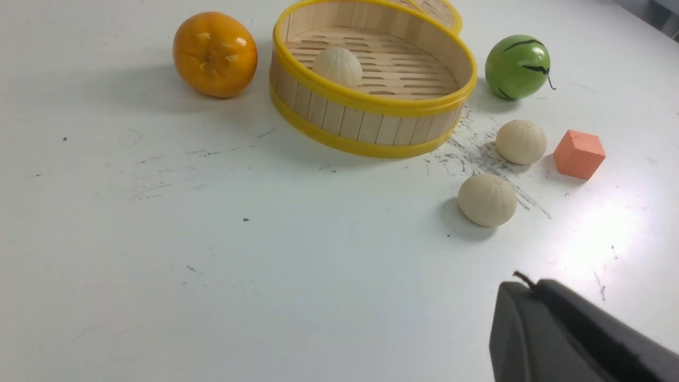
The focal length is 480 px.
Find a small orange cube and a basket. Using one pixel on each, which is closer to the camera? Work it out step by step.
Small orange cube: pixel (579, 153), depth ~ 50.2 cm
Basket: pixel (390, 118), depth ~ 45.2 cm
Comparison: 45.2 < 50.2
Closer: basket
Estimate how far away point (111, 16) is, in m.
0.577
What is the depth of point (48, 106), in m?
0.446
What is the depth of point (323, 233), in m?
0.399
